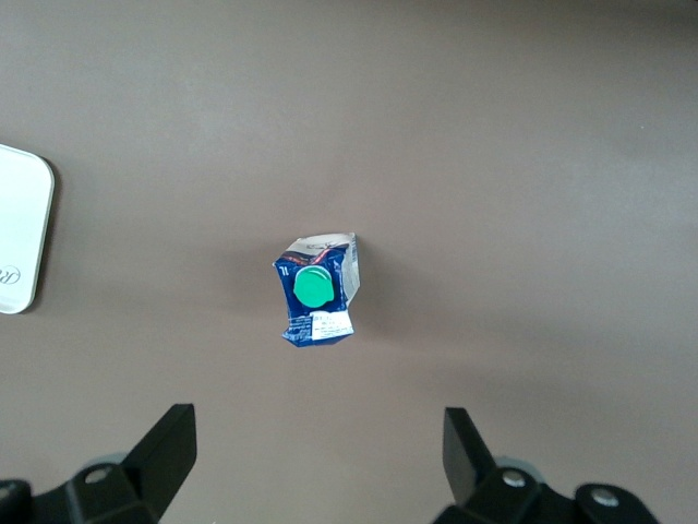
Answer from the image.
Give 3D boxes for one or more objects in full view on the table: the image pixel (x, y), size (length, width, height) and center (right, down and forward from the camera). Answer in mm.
1. blue milk carton: [320, 277]; [78, 64, 199]; [-22, 15, 444] mm

